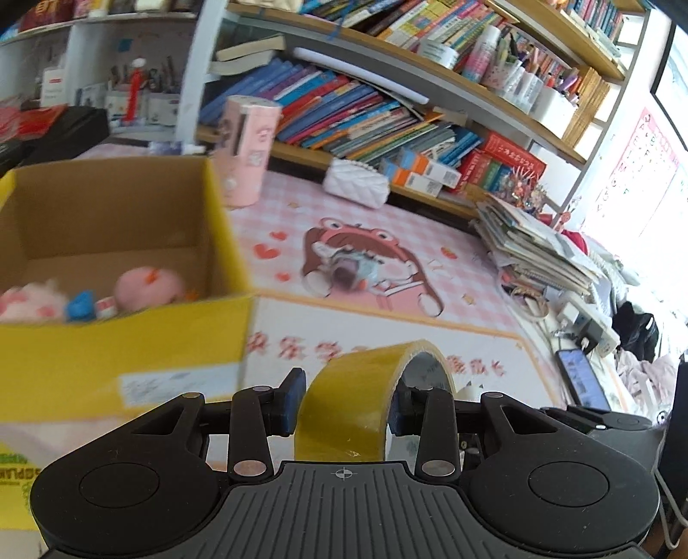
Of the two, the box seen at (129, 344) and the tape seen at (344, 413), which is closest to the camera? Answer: That would be the tape.
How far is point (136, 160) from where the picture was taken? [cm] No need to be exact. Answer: Roughly 25 centimetres from the viewpoint.
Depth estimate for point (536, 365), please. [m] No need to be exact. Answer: Roughly 0.43 metres from the viewpoint.
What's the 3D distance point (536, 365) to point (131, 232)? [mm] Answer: ~584 millimetres
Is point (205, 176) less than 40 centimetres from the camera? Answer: Yes.
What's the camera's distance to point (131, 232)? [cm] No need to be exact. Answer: 30 centimetres from the camera.
